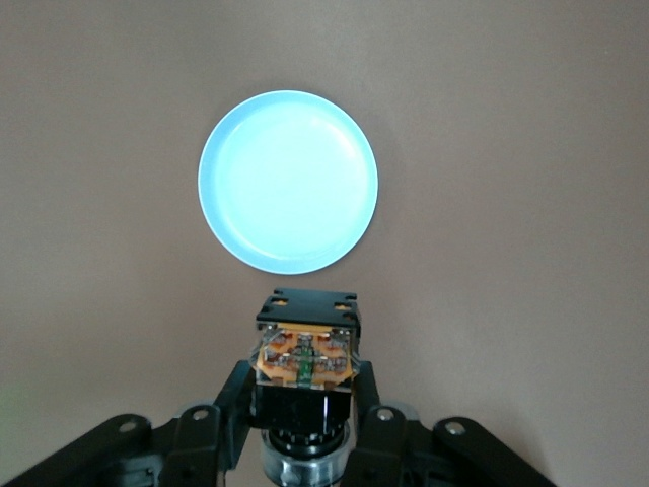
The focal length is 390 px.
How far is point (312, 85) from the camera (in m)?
0.405
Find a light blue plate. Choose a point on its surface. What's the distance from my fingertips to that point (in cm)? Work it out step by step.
Where the fingertips would meet: at (303, 396), depth ≈ 16.4 cm
Light blue plate: at (289, 182), depth ≈ 41.9 cm
Ahead = object depth − fingertip depth = 41.9 − 16.4 = 25.5 cm
Right of the fingertips ≈ -3.0 cm
Down from the fingertips ≈ -13.2 cm
Distance = √(ahead² + right² + down²) = √(25.5² + (-3.0)² + (-13.2)²) = 28.9 cm
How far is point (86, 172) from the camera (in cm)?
43.6
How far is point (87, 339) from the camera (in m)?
0.467
